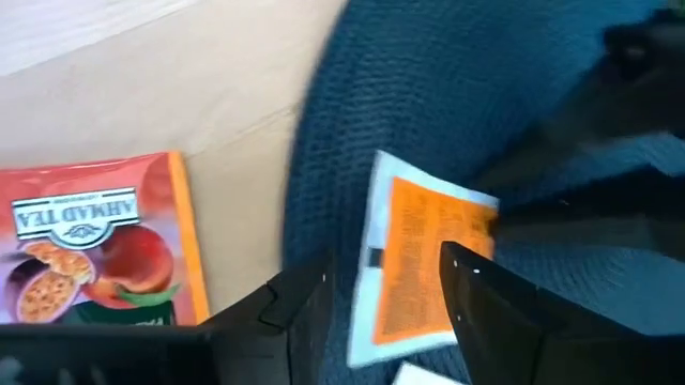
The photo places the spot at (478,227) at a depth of 16.7 centimeters.
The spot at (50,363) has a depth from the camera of 3.6 centimeters.
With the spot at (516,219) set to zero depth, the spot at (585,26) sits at 2.8 centimeters.
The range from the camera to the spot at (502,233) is 16.6 centimeters.
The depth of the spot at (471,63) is 16.5 centimeters.
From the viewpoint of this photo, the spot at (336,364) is 14.5 centimeters away.
